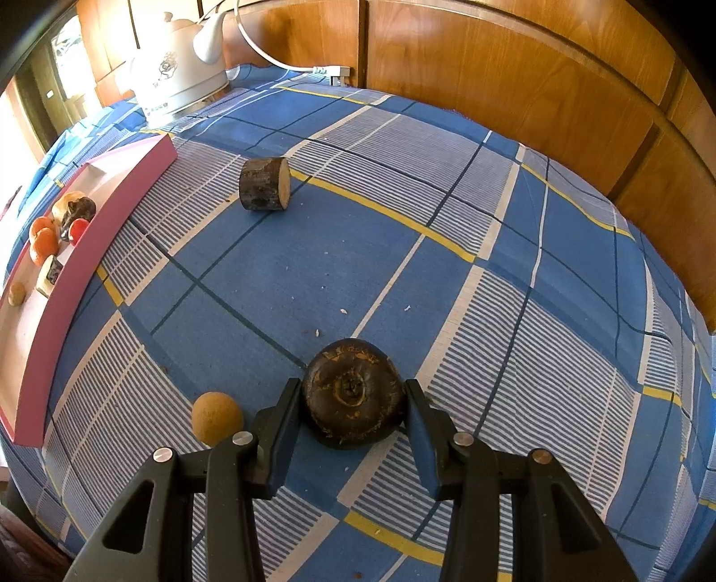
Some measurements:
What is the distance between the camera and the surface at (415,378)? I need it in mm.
127 mm
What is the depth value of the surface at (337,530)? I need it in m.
0.093 m
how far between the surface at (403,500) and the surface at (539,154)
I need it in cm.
34.9 cm
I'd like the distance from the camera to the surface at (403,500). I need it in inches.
3.9 in
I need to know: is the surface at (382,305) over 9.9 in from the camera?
No
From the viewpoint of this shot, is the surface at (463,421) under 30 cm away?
Yes
